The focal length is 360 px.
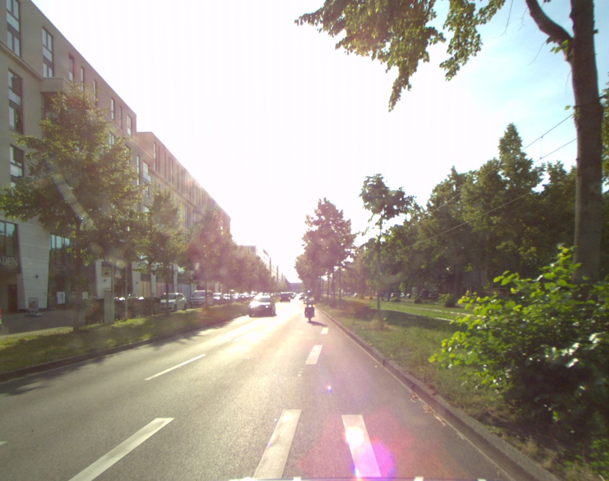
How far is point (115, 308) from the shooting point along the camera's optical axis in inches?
763

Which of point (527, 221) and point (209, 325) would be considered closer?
point (209, 325)

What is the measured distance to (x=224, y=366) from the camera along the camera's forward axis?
8326 mm

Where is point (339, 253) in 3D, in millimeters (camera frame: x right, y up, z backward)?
(3218, -1350, -32940)

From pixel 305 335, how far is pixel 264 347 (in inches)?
121

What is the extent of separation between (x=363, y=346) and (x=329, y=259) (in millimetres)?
22690

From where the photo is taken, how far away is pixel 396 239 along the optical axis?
44.3ft

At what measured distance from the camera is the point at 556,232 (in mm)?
21829

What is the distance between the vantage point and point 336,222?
32.9 m

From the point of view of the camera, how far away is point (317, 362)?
333 inches

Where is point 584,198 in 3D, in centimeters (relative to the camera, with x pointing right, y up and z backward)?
(300, 42, -404)

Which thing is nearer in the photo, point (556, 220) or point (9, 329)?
point (9, 329)

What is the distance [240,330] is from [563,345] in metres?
14.6

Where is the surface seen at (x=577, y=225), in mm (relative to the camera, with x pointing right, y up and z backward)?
(2942, 138, -4010)

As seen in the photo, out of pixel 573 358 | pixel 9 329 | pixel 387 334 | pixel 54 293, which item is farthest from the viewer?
pixel 54 293

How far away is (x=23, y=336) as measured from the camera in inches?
558

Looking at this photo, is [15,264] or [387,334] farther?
[15,264]

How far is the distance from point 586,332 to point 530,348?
541 mm

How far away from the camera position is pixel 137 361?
935 centimetres

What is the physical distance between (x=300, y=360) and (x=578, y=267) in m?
6.46

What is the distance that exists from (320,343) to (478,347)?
27.6ft

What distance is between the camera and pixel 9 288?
28.3 m

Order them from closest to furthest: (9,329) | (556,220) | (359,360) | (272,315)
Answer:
(359,360), (9,329), (556,220), (272,315)
